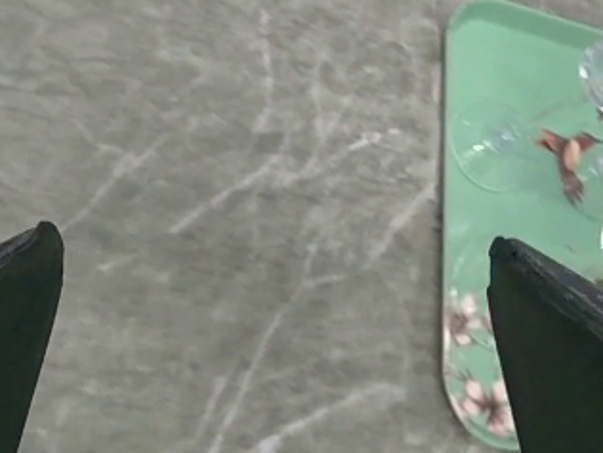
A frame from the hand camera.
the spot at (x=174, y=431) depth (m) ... 0.403
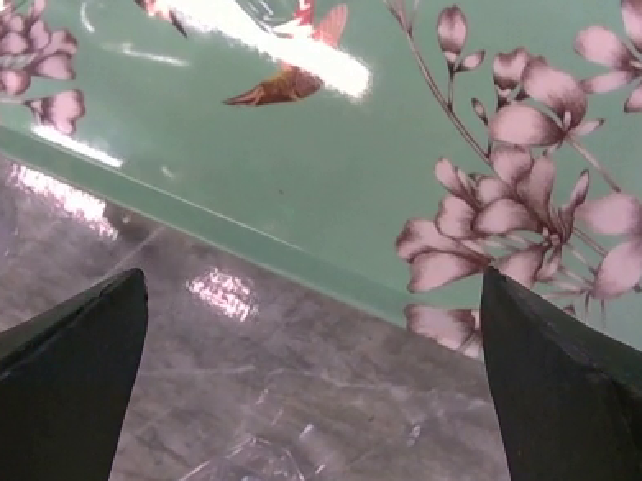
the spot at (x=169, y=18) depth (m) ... 0.313
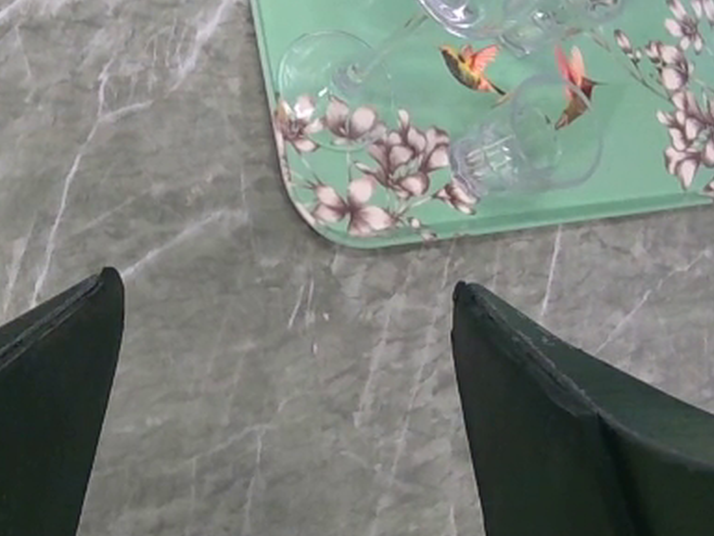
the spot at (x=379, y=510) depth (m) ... 0.393
